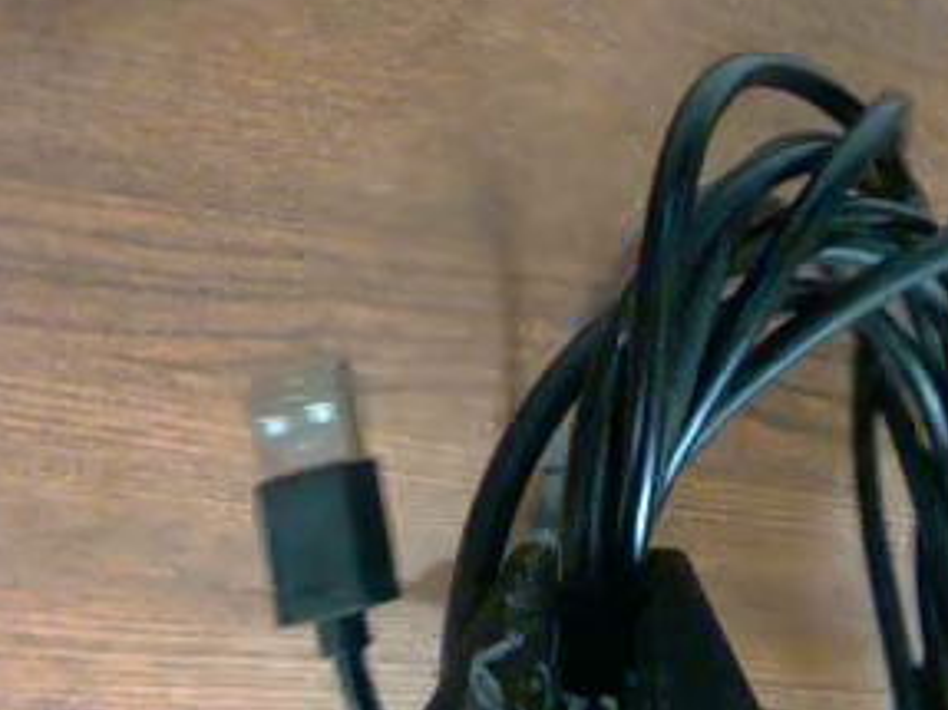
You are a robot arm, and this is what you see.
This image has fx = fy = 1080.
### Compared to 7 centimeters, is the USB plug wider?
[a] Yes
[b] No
b

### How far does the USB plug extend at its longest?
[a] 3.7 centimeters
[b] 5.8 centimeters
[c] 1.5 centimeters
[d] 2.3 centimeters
b

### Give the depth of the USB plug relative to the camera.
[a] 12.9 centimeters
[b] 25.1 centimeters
b

